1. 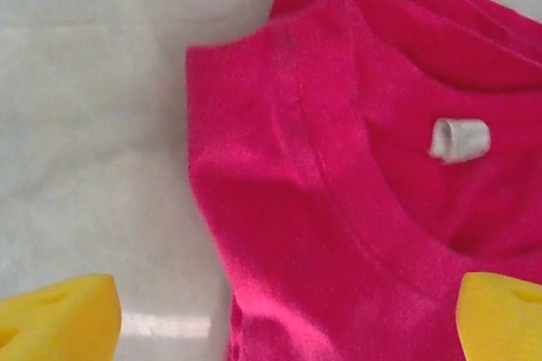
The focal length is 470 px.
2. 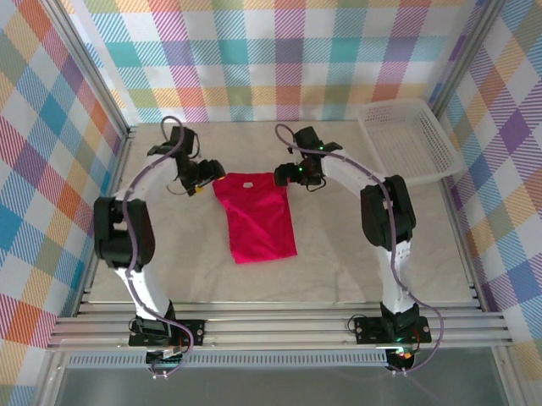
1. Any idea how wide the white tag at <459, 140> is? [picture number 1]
Approx. 0.7 inches.
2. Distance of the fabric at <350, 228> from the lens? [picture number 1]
Approx. 6.7 inches.
